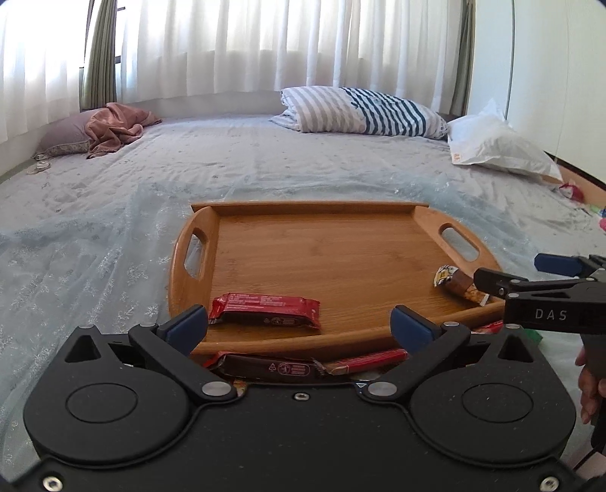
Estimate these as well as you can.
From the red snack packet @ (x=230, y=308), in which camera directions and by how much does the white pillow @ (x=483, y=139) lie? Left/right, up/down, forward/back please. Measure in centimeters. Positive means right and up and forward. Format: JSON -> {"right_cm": 76.6, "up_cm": 44.7, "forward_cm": 67.0}
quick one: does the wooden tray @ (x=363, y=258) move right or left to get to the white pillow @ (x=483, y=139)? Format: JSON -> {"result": "right"}
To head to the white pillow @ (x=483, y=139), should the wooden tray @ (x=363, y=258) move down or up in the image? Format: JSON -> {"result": "up"}
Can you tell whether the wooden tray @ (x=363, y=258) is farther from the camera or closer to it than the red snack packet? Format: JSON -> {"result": "farther"}
